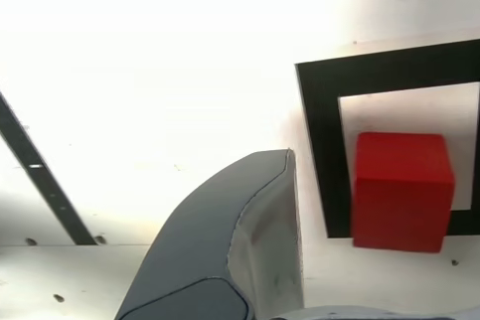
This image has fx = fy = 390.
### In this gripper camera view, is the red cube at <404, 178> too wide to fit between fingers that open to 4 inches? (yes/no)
no

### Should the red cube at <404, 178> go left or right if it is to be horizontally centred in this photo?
left

